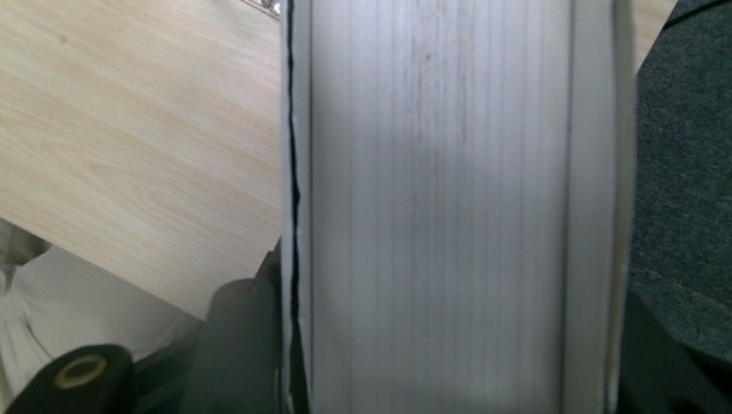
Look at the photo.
the surface at x=104, y=76 observed depth:
28.7 centimeters
the surface at x=23, y=200 observed depth:
29.9 centimeters
the surface at x=116, y=90 observed depth:
28.7 centimeters
